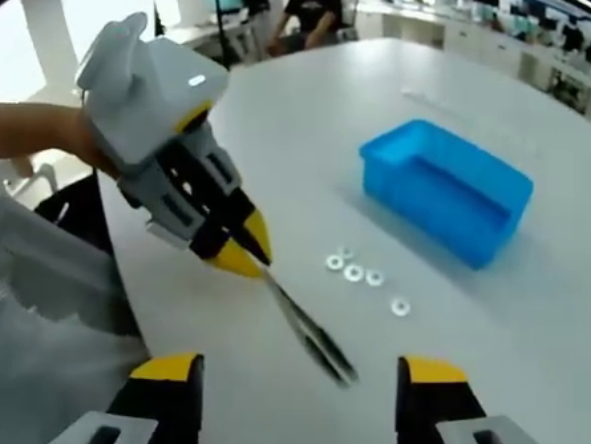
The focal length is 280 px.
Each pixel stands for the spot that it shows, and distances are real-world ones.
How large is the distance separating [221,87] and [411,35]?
10.842ft

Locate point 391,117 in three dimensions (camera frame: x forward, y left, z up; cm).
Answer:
(42.8, -15.9, 17.4)

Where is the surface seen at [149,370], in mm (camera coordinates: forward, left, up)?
(85, 55, -56)

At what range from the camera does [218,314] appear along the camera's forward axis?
220mm

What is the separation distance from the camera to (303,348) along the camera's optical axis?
195mm

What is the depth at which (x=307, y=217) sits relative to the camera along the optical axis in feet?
0.943

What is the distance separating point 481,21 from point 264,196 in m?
4.881

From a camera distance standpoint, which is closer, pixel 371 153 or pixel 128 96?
pixel 128 96

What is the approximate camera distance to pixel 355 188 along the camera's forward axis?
1.025ft

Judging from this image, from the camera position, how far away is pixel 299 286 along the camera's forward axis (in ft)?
0.767

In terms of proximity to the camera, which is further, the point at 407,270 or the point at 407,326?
the point at 407,270

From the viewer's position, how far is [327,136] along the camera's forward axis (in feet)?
1.298

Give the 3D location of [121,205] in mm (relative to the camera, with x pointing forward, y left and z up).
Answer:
(336, 240, 22)

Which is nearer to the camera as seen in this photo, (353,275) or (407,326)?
(407,326)

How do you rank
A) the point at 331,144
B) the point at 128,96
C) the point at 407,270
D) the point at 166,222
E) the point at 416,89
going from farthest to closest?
the point at 416,89 → the point at 331,144 → the point at 407,270 → the point at 166,222 → the point at 128,96

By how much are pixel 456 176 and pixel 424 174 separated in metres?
0.042

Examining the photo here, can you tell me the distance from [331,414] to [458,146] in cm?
30.4

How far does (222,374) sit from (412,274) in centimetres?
17.7

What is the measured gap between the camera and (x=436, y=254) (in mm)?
241

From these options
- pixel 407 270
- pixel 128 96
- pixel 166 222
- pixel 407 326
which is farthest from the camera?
pixel 407 270

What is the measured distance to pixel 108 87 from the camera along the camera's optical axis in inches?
4.53

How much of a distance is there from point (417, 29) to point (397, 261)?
3287mm

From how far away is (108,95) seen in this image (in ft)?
0.387
